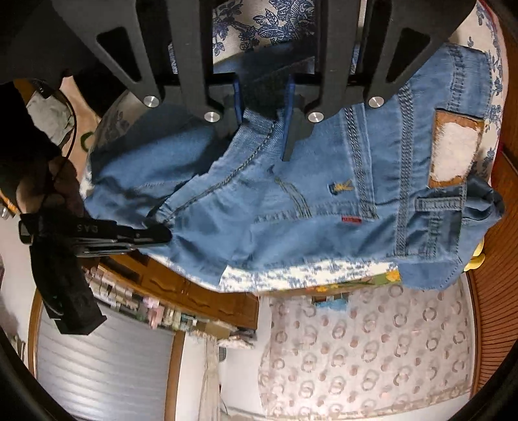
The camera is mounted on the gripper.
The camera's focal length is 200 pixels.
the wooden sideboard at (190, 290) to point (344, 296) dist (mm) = 1347
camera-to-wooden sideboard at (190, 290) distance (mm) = 1414
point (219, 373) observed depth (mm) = 1636
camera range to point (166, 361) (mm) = 1276
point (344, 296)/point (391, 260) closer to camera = point (391, 260)
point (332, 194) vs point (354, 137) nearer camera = point (354, 137)
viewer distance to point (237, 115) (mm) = 81
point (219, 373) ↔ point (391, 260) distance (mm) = 2476
